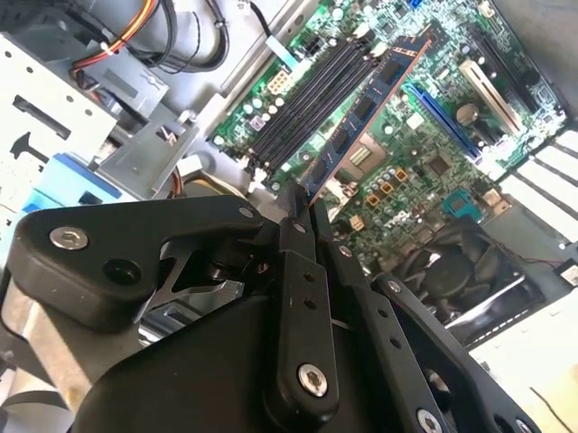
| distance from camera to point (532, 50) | 30 centimeters |
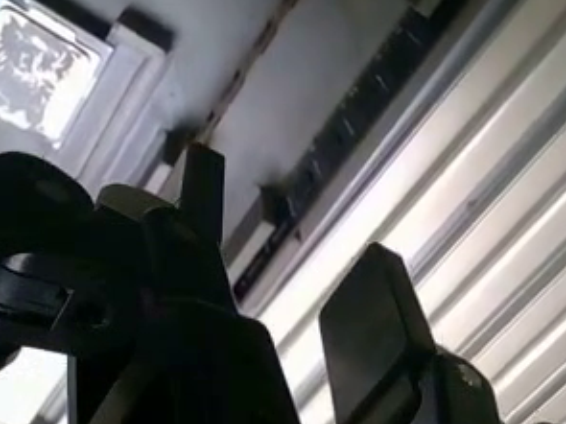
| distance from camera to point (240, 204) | 25 centimeters |
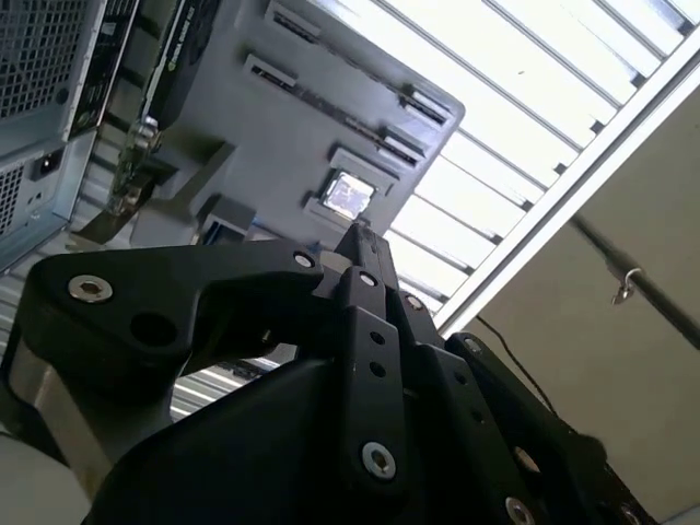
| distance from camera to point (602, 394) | 166 centimeters |
